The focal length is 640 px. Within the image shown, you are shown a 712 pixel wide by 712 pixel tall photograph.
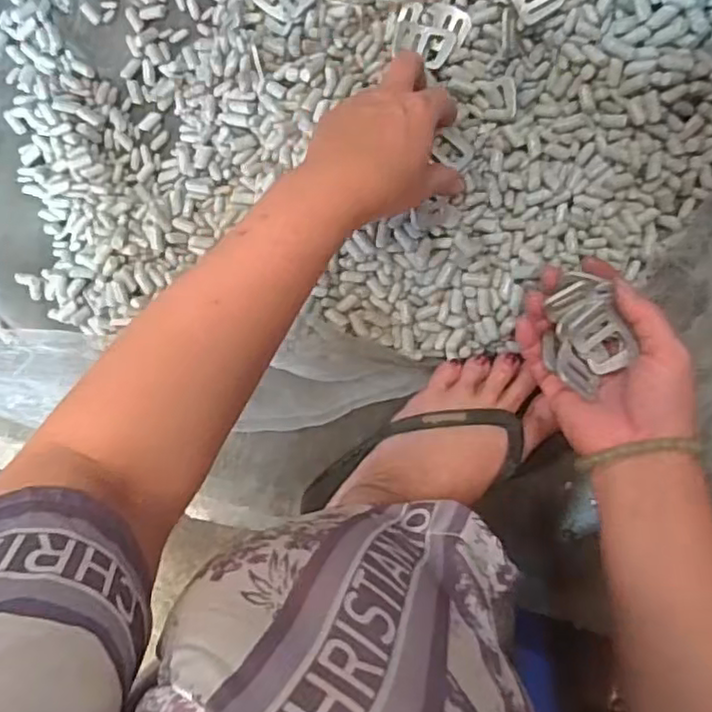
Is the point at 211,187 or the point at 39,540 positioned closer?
the point at 39,540

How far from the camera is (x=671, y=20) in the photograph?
399 millimetres

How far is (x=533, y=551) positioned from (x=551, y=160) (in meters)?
0.314

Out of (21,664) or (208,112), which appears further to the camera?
(208,112)

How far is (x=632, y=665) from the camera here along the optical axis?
32.5cm

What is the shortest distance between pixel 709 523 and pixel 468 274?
213mm

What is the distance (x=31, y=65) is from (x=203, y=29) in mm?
143

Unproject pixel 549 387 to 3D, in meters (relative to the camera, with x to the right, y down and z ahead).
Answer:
(0.125, 0.019, 0.423)

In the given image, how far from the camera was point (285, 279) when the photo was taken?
1.060 feet

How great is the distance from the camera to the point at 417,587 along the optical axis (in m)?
0.231

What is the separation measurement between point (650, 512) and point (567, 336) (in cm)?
10.7

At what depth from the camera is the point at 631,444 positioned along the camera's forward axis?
1.216 feet

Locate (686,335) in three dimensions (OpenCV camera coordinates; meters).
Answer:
(0.220, -0.015, 0.432)

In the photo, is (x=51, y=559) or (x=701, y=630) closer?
(x=51, y=559)

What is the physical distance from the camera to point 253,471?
551 mm

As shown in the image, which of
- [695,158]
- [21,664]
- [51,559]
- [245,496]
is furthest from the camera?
[245,496]

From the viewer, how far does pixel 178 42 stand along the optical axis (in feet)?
1.587

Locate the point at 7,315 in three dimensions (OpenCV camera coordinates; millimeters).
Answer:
(-288, -35, 526)

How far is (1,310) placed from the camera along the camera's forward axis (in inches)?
20.83

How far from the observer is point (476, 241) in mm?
456

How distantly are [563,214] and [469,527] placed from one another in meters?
0.266

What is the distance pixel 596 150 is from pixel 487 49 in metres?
0.109

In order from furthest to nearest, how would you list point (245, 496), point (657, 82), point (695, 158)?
1. point (245, 496)
2. point (695, 158)
3. point (657, 82)
